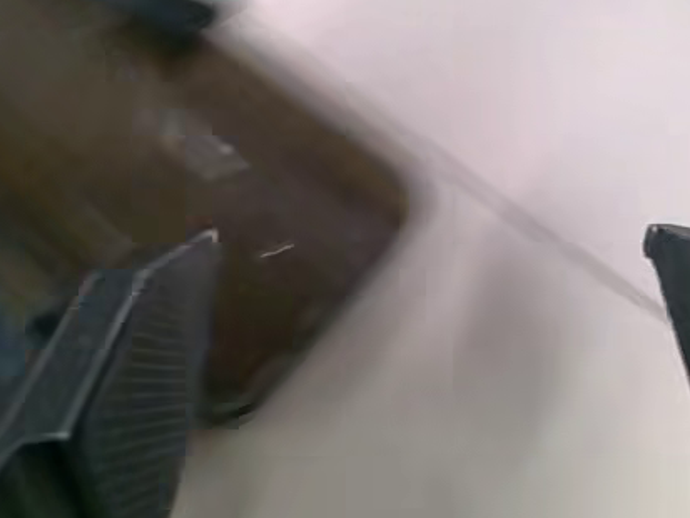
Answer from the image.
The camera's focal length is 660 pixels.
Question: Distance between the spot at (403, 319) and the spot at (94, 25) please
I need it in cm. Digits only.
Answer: 12.2

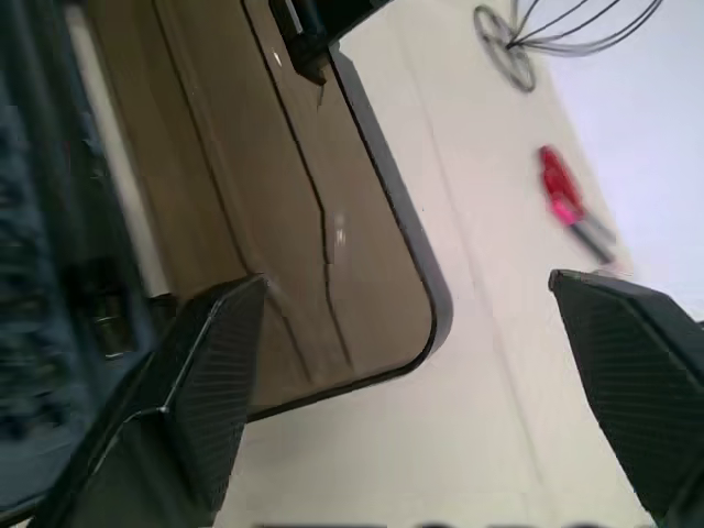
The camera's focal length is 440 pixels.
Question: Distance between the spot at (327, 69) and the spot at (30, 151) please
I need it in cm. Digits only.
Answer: 11.3

